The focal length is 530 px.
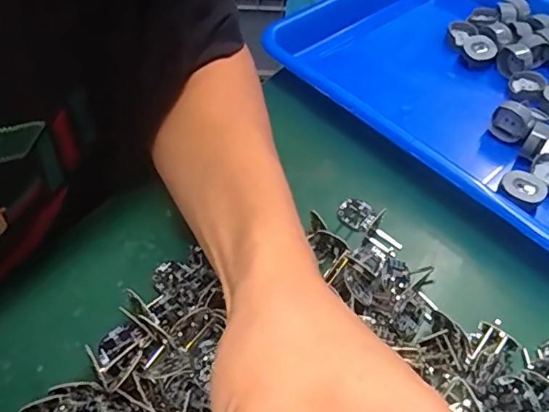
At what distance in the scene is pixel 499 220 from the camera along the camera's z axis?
340 millimetres

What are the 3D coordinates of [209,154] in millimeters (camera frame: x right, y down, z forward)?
(-33, -26, 269)

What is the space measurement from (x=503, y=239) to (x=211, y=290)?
18.9 centimetres

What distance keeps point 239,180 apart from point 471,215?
178mm

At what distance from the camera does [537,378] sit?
0.835 ft

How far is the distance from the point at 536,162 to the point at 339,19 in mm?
325

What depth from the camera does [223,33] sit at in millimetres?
324

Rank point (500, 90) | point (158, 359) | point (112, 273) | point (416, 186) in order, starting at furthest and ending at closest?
1. point (500, 90)
2. point (416, 186)
3. point (112, 273)
4. point (158, 359)

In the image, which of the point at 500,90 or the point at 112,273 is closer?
the point at 112,273

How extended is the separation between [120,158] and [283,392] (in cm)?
21.1

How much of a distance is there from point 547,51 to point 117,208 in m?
0.362

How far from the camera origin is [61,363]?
0.278 metres

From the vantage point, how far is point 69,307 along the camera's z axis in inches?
11.68

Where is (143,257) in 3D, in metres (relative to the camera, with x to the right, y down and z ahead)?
(-0.078, 0.031, 0.319)

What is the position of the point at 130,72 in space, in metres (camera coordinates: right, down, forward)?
(-0.074, -0.069, 0.277)

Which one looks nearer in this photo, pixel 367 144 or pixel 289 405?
pixel 289 405

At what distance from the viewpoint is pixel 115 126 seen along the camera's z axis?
1.008ft

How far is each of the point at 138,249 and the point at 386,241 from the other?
0.495 ft

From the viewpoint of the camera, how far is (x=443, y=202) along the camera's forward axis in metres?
0.354

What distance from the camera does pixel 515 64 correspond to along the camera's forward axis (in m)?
0.424

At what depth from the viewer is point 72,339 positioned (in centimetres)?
28.6

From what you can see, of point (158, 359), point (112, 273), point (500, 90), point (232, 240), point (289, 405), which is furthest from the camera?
point (500, 90)
